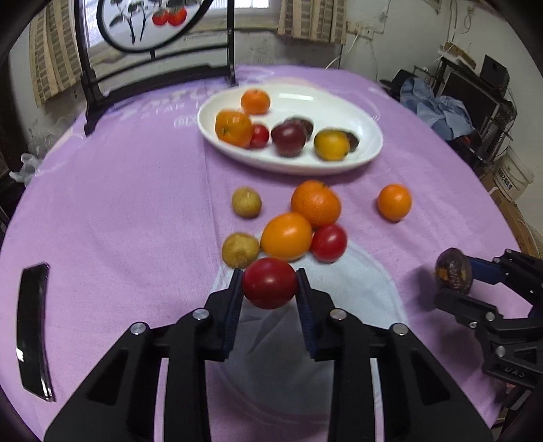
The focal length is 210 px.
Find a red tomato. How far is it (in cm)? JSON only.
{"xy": [270, 283], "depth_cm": 10.2}
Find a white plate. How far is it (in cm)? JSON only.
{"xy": [319, 106], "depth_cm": 32.4}
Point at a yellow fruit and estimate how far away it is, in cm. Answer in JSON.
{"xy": [332, 146], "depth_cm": 20.9}
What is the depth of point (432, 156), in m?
0.278
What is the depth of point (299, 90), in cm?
32.9
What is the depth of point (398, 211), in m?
0.178
